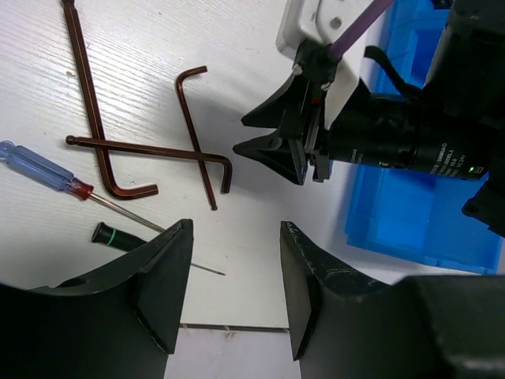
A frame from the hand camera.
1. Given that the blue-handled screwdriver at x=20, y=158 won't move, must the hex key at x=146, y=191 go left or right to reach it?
left
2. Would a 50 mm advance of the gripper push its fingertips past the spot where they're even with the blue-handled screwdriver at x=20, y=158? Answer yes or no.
no
